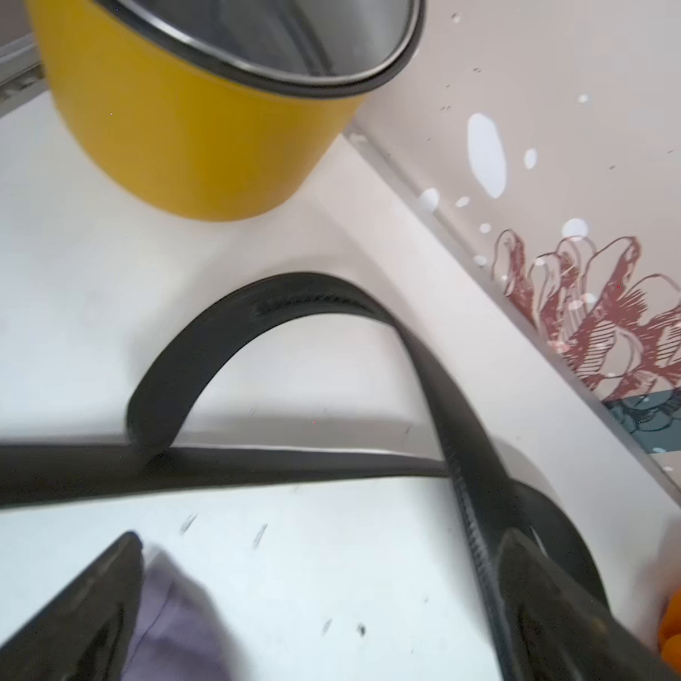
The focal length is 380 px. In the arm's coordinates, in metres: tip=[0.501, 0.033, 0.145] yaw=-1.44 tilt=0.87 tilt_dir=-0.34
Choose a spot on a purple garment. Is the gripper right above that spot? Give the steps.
Purple garment: at (174, 651)
Going straight down, the gripper lands at: (204, 496)
Gap right in the picture ≈ -0.012 m
Gap up in the picture ≈ -0.057 m
Picture right, in the arm's axes = (cos(yaw), sin(yaw)) = (cos(-1.44), sin(-1.44)) = (0.130, -0.991)
Picture up, in the arm's axes = (-sin(yaw), cos(yaw)) = (0.991, 0.130)
Move = gap right × picture right + gap up × picture up = -0.012 × (0.130, -0.991) + (-0.057) × (0.991, 0.130) = (-0.058, 0.004) m
Target = tip + move = (0.501, 0.033) + (-0.058, 0.004) = (0.443, 0.037) m
Distance to move = √((-0.058)² + 0.004²) = 0.058 m
Lined up (within 0.02 m)? 0.058 ≥ 0.02, so no
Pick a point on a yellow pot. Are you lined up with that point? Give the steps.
Yellow pot: at (208, 95)
Going straight down, the gripper lands at: (204, 496)
Gap right in the picture ≈ -0.031 m
Gap up in the picture ≈ 0.136 m
Picture right, in the arm's axes = (cos(yaw), sin(yaw)) = (cos(-1.44), sin(-1.44)) = (0.130, -0.991)
Picture up, in the arm's axes = (-sin(yaw), cos(yaw)) = (0.991, 0.130)
Move = gap right × picture right + gap up × picture up = -0.031 × (0.130, -0.991) + 0.136 × (0.991, 0.130) = (0.131, 0.048) m
Target = tip + move = (0.501, 0.033) + (0.131, 0.048) = (0.632, 0.081) m
Distance to move = √(0.131² + 0.048²) = 0.140 m
Lined up (within 0.02 m)? 0.140 ≥ 0.02, so no
